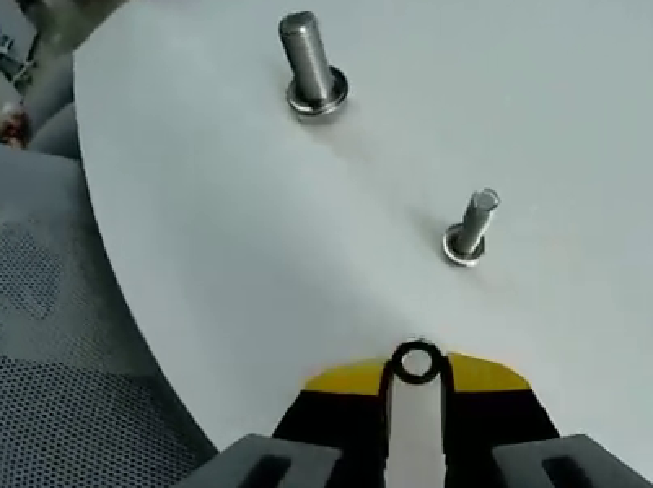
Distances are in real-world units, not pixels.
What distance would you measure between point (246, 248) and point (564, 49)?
25.7 centimetres

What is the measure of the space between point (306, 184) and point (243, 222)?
0.042m

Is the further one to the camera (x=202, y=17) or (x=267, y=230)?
(x=202, y=17)

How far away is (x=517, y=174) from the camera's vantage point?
0.162m

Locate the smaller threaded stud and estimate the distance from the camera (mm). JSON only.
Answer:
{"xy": [471, 225], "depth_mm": 120}

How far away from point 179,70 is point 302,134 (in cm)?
15.2

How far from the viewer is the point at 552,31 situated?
18.5 cm

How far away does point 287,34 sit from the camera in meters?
0.142

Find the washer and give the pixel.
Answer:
[417,363]

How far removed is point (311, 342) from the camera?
164 millimetres

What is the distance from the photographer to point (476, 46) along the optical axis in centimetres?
19.3

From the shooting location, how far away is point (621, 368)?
0.119 metres

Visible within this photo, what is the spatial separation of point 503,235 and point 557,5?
0.228m

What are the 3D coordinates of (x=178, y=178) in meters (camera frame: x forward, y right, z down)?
(0.214, -0.101, -0.041)

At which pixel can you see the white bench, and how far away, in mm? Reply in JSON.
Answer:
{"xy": [637, 61], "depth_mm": 161}

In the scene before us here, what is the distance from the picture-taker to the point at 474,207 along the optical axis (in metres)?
0.107

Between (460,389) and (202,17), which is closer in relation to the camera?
(460,389)

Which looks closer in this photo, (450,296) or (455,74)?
(450,296)

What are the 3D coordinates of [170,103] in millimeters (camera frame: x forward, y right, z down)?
(242, -132, -106)

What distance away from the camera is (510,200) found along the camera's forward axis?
159mm
